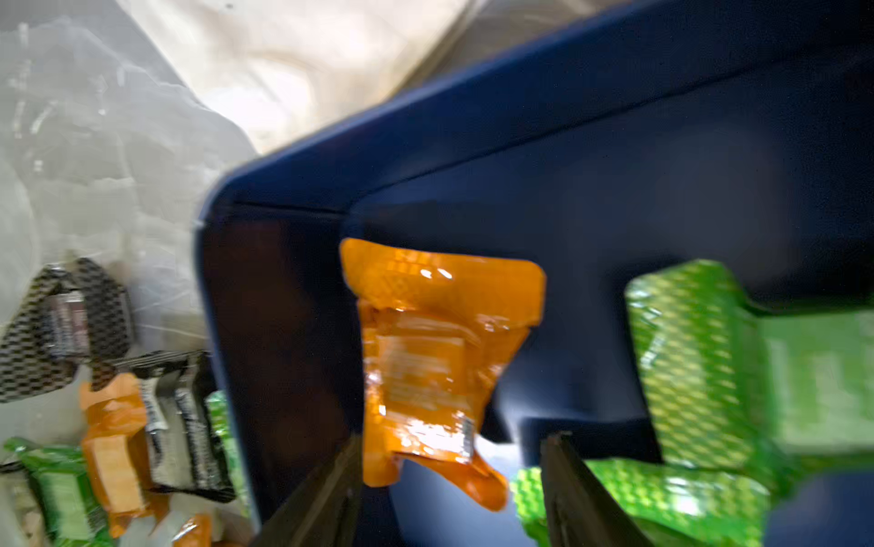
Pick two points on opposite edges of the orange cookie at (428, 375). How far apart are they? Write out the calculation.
True size ≈ 6.9 cm
Edge pixels: (418, 463), (444, 254)
Size in pixels = √((444 − 418)² + (463 − 254)²) = 211 px
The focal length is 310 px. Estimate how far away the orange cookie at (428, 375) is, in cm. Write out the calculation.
Distance = focal length × true size ÷ size in pixels = 310 × 6.9 ÷ 211 = 10.1 cm
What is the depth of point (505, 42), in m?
0.110
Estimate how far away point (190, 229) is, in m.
0.162
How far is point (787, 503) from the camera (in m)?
0.099
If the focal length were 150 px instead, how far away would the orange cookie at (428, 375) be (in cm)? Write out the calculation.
Distance = focal length × true size ÷ size in pixels = 150 × 6.9 ÷ 211 = 4.9 cm
